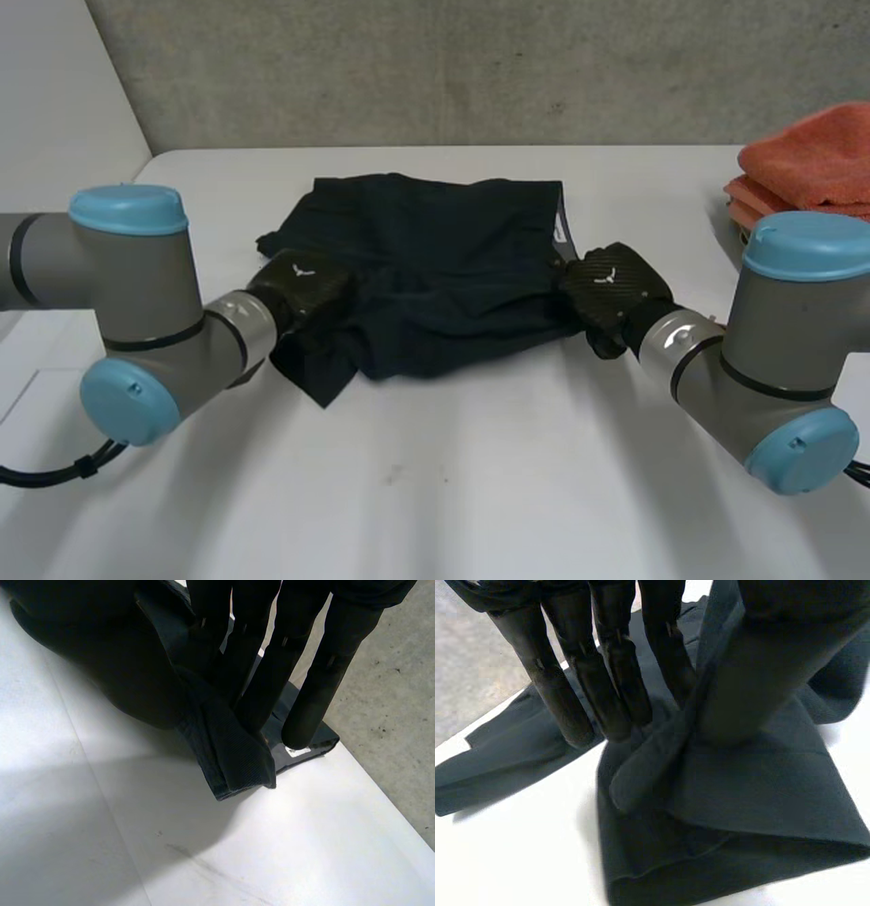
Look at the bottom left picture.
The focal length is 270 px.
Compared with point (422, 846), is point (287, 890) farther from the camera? nope
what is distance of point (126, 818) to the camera Relative to the camera, point (126, 818) sits at a depth of 15 centimetres.
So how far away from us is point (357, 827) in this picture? From the viewpoint of this photo, point (357, 827) is 34 centimetres away.
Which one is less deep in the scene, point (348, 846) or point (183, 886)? Between point (348, 846) and point (183, 886), the one closer to the camera is point (183, 886).
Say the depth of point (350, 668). Looking through the camera, point (350, 668) is about 56 centimetres away.
